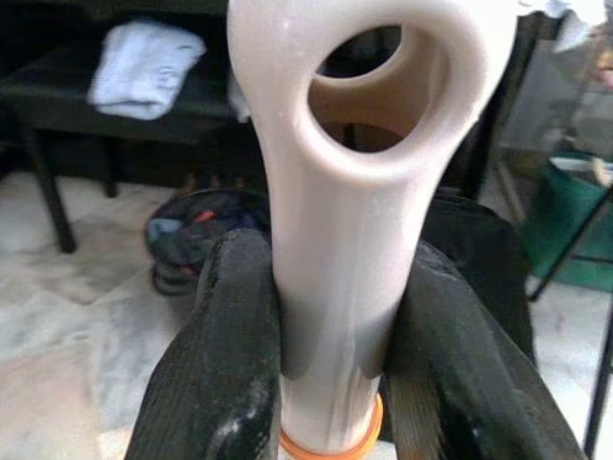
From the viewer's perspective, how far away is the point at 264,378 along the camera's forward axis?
0.207ft

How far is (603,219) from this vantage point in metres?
1.031

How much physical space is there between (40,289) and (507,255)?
3.186ft

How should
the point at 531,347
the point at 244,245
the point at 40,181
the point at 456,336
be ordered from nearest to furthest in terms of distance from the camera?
the point at 456,336, the point at 244,245, the point at 531,347, the point at 40,181

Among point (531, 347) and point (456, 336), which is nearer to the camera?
point (456, 336)

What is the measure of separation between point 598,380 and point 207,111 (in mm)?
797

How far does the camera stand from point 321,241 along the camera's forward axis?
0.065 m

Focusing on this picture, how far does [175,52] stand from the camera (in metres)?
0.903

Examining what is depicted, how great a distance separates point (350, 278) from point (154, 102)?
85.0cm

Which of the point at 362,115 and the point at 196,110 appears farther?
the point at 196,110

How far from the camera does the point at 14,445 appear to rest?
0.827 m

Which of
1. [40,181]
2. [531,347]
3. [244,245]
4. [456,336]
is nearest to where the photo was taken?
[456,336]

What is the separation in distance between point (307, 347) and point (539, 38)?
2.940 feet

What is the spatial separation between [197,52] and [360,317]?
0.964 metres

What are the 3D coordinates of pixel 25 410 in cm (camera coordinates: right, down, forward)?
(-50.1, 32.1, 87.2)

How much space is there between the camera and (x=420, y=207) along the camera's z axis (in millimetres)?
66

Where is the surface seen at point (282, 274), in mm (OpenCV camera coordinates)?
(-4, 7, 75)

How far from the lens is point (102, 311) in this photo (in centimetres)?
104.4

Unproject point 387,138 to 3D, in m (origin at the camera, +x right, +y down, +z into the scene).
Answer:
(0.012, -0.013, 0.072)

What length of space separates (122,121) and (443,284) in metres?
0.931

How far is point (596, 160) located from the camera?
3.942ft

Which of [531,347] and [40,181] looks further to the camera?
[40,181]

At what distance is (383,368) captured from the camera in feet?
0.295
